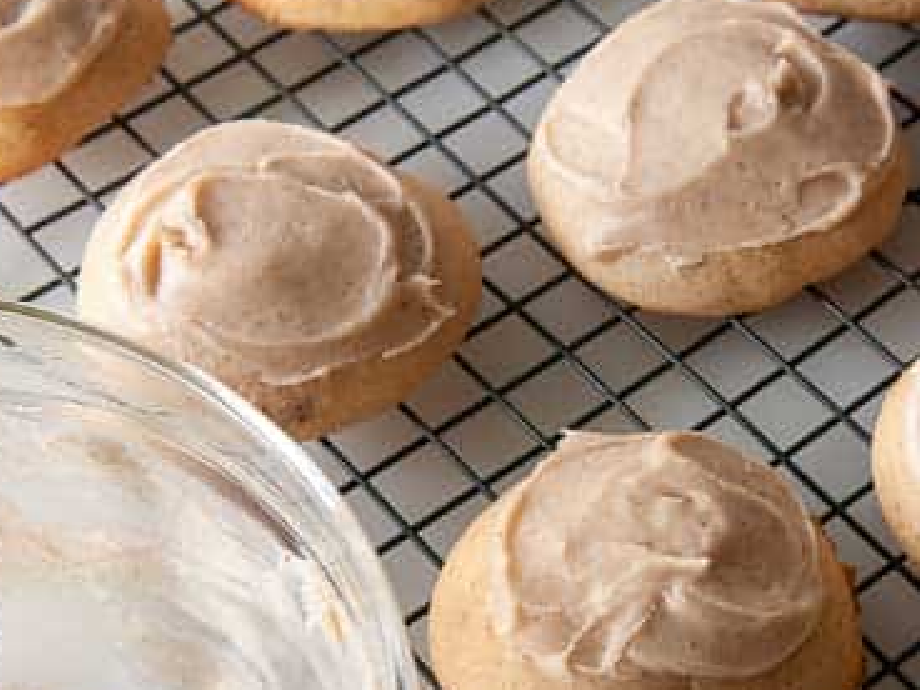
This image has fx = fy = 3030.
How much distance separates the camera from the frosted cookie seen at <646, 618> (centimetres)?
Along the camera's viewing axis, the frosted cookie seen at <646, 618> is 44.9 cm out.
